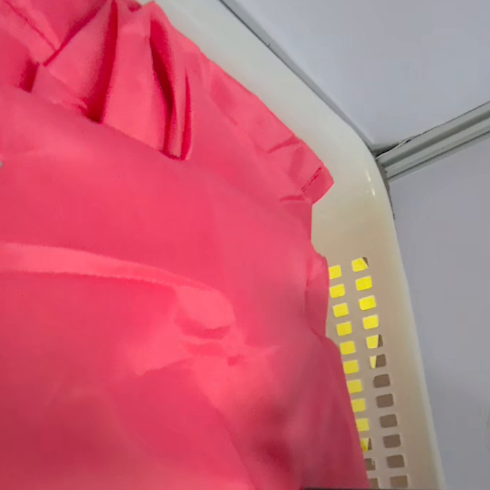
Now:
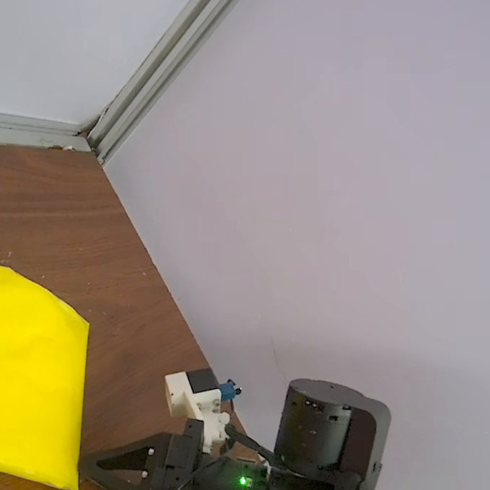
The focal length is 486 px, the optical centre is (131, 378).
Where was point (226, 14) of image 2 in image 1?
out of view
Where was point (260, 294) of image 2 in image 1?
out of view
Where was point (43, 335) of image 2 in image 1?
hidden
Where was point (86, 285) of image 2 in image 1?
hidden
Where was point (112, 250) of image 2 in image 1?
hidden
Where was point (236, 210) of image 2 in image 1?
out of view
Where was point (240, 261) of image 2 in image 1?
out of view
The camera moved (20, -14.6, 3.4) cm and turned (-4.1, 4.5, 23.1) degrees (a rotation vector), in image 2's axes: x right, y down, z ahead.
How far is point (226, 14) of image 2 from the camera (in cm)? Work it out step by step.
Same point in image 1: out of view, so can't triangulate
Depth: about 53.0 cm
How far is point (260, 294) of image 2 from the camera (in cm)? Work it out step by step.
Same point in image 1: out of view, so can't triangulate
Depth: about 59.1 cm
